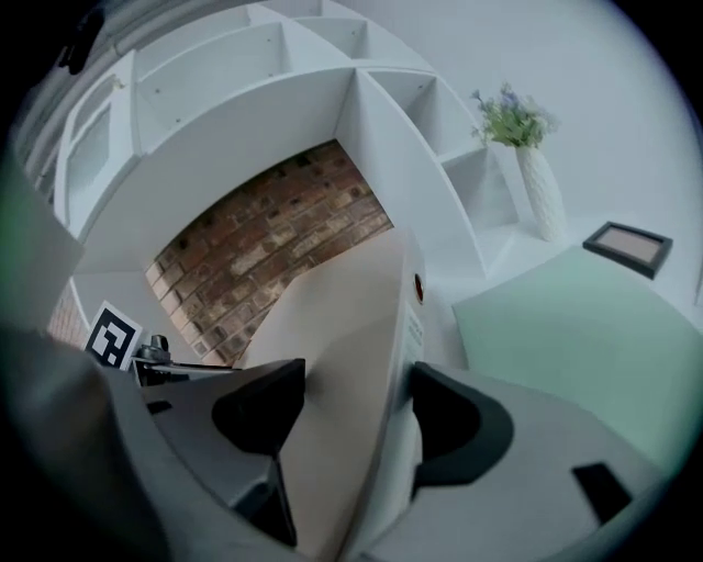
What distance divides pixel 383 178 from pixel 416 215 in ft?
0.41

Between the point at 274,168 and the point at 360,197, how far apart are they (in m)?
0.29

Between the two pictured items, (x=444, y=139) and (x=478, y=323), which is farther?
(x=444, y=139)

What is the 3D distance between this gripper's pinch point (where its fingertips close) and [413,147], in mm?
356

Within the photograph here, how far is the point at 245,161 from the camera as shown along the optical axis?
288mm

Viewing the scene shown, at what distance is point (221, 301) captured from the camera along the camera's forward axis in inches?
16.25

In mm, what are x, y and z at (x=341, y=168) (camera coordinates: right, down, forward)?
(-50, -380, 485)

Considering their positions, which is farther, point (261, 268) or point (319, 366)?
point (261, 268)

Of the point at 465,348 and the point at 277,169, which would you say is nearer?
the point at 465,348

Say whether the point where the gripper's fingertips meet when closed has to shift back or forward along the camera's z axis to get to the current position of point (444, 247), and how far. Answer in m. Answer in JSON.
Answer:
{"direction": "forward", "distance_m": 0.247}

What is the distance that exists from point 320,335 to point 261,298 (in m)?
0.42

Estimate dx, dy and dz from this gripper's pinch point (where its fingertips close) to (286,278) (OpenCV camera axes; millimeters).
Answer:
(-199, -66, 360)

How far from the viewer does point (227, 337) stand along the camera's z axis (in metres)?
0.42

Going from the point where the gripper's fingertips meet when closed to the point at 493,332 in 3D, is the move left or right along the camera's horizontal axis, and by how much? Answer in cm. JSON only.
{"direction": "right", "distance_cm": 17.0}

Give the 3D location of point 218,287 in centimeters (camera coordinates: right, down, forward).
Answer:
(-40.9, 1.3, 40.7)

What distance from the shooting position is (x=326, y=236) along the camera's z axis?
49.2cm

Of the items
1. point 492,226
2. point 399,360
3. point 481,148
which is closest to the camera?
point 399,360

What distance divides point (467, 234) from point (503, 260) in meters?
0.12

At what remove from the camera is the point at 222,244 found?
40.2 centimetres

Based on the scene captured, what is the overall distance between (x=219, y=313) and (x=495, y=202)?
2.955ft

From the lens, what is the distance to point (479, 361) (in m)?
0.14

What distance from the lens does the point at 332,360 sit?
9.1cm

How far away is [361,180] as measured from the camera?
0.51 m

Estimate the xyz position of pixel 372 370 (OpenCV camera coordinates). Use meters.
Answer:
(0.008, 0.042, 0.073)

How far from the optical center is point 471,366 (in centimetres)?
14.3

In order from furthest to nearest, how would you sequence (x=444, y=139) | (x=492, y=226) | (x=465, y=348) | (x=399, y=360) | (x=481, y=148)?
(x=492, y=226)
(x=444, y=139)
(x=481, y=148)
(x=465, y=348)
(x=399, y=360)

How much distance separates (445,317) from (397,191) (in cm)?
30.7
